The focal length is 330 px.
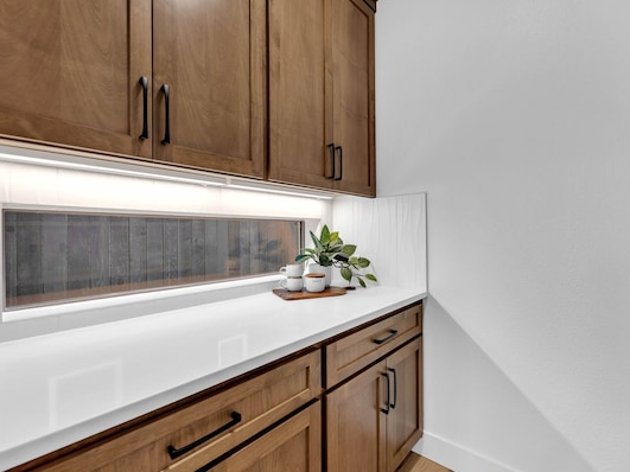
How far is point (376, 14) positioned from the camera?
1.93m

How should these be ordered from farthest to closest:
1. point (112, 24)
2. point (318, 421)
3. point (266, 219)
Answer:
point (266, 219), point (318, 421), point (112, 24)

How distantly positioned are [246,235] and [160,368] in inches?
38.5

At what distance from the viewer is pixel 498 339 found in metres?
1.51

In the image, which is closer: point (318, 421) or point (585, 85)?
point (318, 421)

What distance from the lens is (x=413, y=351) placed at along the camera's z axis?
5.47 feet

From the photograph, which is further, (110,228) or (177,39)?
(110,228)

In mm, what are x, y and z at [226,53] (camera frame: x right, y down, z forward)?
(-312, -636, 1152)

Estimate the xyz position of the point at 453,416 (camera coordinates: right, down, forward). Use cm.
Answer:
(69, 91, 165)

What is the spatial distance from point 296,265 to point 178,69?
100 centimetres

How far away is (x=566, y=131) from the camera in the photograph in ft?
4.45

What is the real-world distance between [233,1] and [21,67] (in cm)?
73

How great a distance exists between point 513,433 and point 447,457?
1.20 feet

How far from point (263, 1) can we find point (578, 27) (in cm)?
125

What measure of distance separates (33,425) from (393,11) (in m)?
2.26

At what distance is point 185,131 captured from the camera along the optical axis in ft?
3.40

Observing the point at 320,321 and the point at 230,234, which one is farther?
the point at 230,234

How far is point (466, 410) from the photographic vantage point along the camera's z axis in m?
1.61

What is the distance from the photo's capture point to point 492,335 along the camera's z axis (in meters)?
1.53

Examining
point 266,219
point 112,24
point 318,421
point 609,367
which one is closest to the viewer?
point 112,24

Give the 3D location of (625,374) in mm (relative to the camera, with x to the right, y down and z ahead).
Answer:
(1145, 510, 1225)

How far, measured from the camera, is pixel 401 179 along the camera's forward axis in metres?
1.85

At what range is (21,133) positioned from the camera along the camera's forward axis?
0.74 meters
